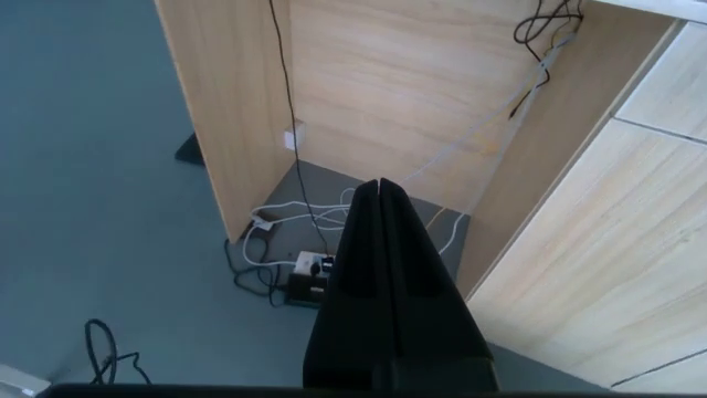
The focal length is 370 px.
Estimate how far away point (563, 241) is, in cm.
70.5
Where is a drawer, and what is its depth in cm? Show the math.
Position in the image: (666, 104)
Edge pixels: (661, 128), (686, 24)
Size in the image = sqrt((686 - 661)**2 + (128 - 24)**2) = 107 px
Physical size ~ 12.7 cm
Distance from the camera = focal length * physical size / size in the image = 370 * 12.7 / 107 = 43.9 cm
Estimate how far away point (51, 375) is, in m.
0.949
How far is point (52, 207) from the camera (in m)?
1.251
